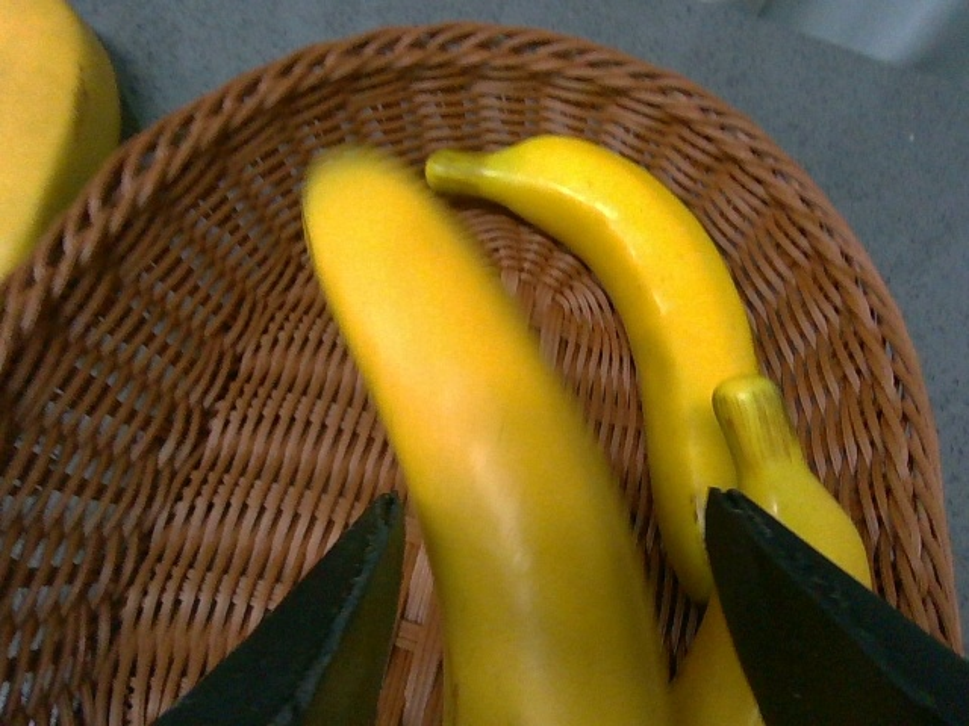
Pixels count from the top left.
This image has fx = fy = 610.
1. How far do I shift left or right to line up with the brown wicker basket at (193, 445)? A rough figure will do.
left: 0.10 metres
2. Distance the end effector must still advance to draw even with the brown wicker basket? A rough figure will do.
~0.08 metres
